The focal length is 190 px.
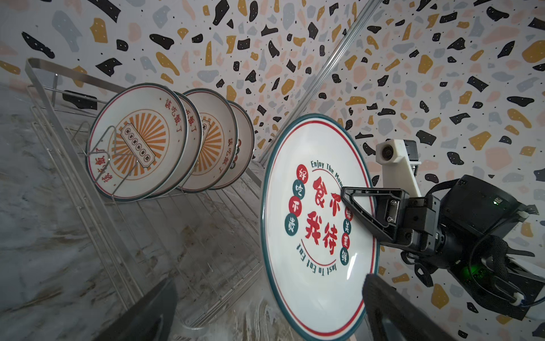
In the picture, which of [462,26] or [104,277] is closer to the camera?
[104,277]

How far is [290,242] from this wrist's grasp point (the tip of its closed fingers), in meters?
0.080

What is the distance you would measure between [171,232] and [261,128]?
23.55 inches

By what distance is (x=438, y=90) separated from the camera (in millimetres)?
648

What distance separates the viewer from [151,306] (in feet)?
0.244

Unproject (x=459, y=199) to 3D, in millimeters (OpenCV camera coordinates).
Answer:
(253, 25, 254)

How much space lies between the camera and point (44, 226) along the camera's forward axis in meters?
0.231

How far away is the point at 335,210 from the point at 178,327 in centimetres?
23.8

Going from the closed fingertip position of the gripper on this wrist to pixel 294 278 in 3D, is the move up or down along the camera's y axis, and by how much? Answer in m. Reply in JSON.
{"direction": "down", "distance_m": 0.029}

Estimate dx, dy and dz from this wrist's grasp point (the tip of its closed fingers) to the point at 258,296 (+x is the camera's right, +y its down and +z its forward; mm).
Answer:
(-20, 151, 260)

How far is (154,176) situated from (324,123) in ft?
0.802

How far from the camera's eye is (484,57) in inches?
23.57

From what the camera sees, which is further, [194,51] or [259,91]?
[259,91]

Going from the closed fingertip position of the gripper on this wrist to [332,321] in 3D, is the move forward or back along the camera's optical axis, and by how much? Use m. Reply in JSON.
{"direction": "forward", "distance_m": 0.083}

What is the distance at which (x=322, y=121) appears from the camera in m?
0.207

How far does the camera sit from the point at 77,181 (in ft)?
0.940

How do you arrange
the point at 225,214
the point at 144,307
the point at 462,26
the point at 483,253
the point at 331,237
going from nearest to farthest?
the point at 144,307
the point at 331,237
the point at 483,253
the point at 225,214
the point at 462,26

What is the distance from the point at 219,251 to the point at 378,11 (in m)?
0.985

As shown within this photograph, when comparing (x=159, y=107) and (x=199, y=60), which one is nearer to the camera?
(x=159, y=107)

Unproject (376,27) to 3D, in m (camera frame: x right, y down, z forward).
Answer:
(0.421, -0.558, 0.751)

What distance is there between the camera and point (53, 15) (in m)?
0.343

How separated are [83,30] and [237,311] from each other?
0.568 meters

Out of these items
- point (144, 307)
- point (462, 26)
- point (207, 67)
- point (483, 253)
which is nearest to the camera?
point (144, 307)

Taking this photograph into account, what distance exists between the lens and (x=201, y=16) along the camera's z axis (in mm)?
469

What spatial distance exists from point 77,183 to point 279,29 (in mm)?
638

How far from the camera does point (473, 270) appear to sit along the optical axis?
0.249 m

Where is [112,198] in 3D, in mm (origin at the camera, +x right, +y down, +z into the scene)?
(-223, 25, 272)
